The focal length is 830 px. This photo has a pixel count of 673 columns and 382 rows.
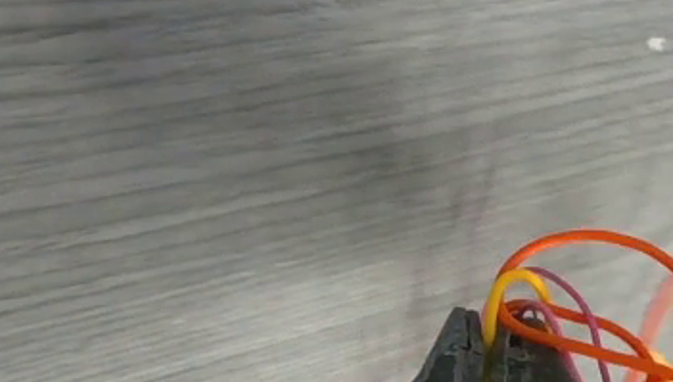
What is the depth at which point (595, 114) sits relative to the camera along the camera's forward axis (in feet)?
0.500

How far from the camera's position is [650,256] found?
17.9 centimetres

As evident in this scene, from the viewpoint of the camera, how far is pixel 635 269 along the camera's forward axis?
0.641 feet

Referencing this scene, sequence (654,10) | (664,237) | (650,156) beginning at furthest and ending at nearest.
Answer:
(664,237), (650,156), (654,10)

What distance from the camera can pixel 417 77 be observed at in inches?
5.19

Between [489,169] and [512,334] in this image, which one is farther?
[489,169]

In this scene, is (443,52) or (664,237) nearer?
(443,52)

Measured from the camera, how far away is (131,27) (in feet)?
0.367

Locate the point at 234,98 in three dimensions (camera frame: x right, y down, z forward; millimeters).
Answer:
(-14, -13, 124)

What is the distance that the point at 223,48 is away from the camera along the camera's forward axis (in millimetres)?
118

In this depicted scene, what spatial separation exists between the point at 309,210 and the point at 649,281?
0.336 ft

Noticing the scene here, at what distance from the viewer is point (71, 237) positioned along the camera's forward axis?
0.131m

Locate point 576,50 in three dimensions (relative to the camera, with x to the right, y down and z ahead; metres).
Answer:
(0.041, -0.024, 0.140)

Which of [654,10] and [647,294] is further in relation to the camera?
[647,294]

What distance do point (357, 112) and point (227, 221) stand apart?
0.090 ft

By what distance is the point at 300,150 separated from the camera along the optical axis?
13.4cm

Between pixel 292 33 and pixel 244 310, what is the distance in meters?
0.056

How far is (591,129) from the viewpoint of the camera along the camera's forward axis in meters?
0.155

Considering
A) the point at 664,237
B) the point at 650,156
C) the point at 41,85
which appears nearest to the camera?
the point at 41,85

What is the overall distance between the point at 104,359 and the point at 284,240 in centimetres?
3.7

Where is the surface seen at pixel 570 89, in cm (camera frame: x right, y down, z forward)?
(4.2, -1.8, 14.5)
